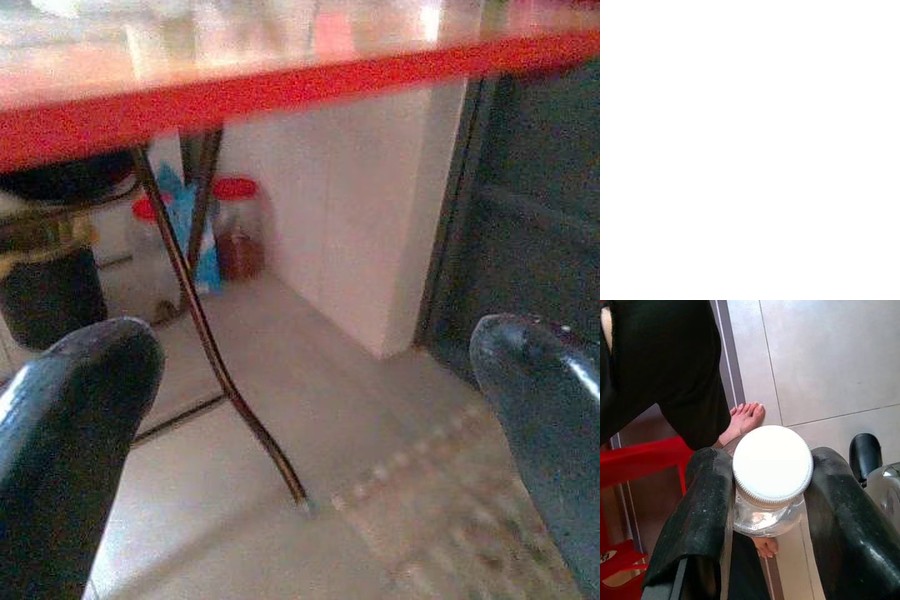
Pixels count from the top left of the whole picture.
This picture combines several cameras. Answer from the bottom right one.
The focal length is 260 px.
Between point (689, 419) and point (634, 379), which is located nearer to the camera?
point (634, 379)

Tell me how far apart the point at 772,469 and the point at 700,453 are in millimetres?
28

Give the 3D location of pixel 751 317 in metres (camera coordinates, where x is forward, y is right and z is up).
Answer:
(0.674, 0.004, 0.353)

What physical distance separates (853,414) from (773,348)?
266 millimetres

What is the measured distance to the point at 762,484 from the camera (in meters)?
0.08

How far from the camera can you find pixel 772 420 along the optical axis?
67.9cm

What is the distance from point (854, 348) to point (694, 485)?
0.65m

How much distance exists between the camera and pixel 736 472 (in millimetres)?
85

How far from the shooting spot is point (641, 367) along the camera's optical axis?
236 mm

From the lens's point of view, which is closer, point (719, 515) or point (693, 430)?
point (719, 515)

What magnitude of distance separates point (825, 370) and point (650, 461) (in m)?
0.46

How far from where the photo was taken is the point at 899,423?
59.6cm

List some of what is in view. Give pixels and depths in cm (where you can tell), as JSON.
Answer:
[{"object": "black trouser leg", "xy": [656, 369], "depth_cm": 24.6}, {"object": "clear glass jar", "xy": [769, 516]}, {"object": "white screw lid", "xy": [772, 463], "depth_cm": 8.5}]

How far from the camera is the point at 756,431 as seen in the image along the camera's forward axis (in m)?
0.09

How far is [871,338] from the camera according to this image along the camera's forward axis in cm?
59.7

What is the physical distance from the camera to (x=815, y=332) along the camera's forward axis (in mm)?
629

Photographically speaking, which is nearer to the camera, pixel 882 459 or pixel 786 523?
pixel 786 523

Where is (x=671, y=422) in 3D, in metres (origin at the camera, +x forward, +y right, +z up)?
(0.371, -0.114, 0.041)
